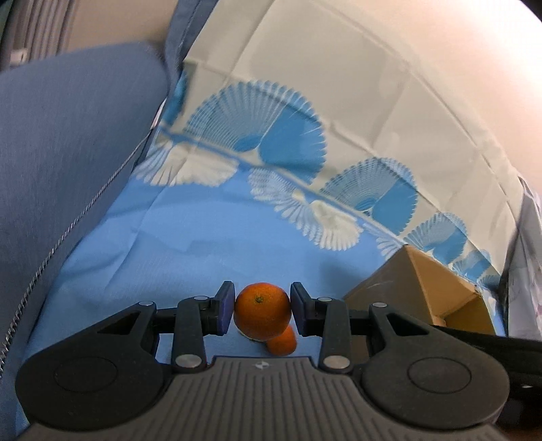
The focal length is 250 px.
The image puts pixel (388, 182) at a depth of 51 cm.
The z-distance from the camera to pixel (301, 280) is 36 cm.
The camera is separated from pixel (253, 20) by 33 cm.
Measured from the camera, pixel (192, 89) sits behind pixel (183, 260) by 9 cm.
Looking at pixel (403, 263) and pixel (123, 298), the one further back is pixel (403, 263).
The Euclidean distance from pixel (123, 298) to pixel (253, 20) measures 46 cm.
